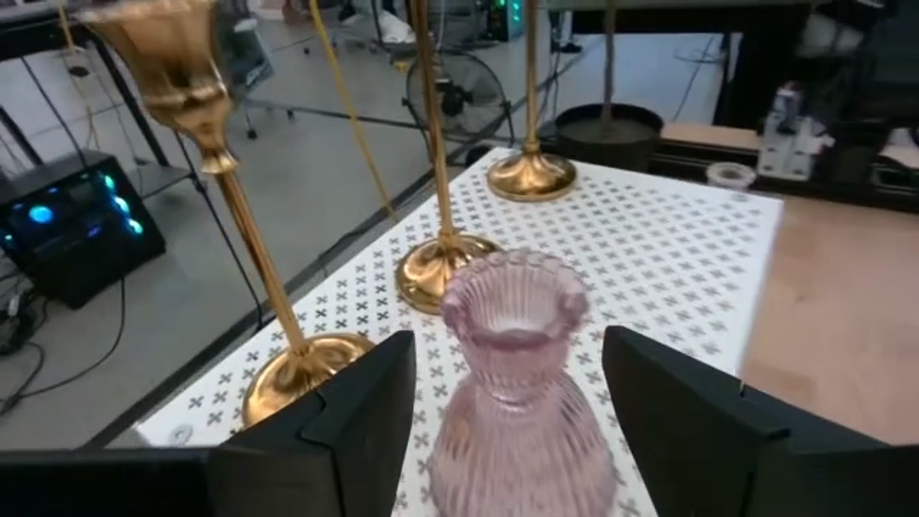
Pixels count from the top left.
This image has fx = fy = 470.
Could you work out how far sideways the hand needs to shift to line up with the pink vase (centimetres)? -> 0.8 cm right
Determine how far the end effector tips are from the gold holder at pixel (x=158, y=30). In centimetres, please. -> 11.1 cm
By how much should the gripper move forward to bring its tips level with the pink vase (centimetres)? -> 1.6 cm
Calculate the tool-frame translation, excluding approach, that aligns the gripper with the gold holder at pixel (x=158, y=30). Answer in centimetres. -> 8.2 cm left / 7.0 cm up
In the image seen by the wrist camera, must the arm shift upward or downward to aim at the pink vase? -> Down
